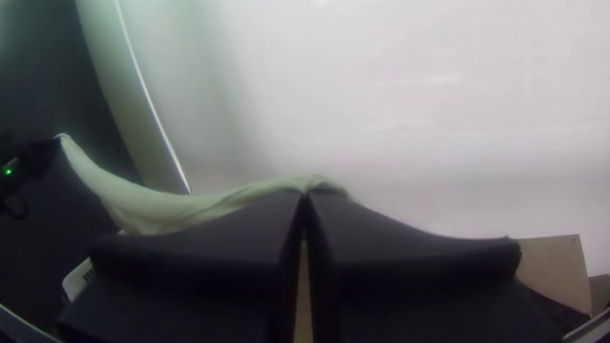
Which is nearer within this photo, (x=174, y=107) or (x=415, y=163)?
(x=415, y=163)

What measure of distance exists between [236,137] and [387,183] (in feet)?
1.79

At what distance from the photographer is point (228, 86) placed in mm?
953

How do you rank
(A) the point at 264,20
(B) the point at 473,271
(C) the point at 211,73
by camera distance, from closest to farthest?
(B) the point at 473,271 → (A) the point at 264,20 → (C) the point at 211,73

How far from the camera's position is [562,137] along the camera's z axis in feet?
1.77

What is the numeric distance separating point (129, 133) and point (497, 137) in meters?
1.75

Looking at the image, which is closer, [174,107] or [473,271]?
[473,271]

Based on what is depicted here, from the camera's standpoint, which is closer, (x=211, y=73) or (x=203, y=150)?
(x=211, y=73)

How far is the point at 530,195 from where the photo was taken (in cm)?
65.8

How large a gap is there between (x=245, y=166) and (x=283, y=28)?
55.9 cm

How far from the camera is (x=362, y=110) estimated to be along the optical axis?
77.2 centimetres

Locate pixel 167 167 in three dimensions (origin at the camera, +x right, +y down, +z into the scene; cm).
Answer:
(-71.3, 0.1, 149.2)

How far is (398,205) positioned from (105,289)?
910 mm

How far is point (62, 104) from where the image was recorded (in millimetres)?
1294

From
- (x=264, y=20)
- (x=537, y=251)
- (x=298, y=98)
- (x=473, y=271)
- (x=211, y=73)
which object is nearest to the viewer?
(x=473, y=271)

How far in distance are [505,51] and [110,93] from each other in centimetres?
180.9

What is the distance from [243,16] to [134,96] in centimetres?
85.2

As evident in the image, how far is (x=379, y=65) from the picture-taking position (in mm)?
680

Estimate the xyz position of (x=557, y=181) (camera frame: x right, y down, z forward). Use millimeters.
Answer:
(650, 65, 598)

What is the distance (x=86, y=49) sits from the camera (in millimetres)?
1342

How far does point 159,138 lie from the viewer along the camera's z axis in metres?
1.38

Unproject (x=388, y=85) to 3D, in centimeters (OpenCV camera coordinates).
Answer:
(20.1, -20.3, 69.8)

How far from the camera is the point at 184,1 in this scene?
33.16 inches
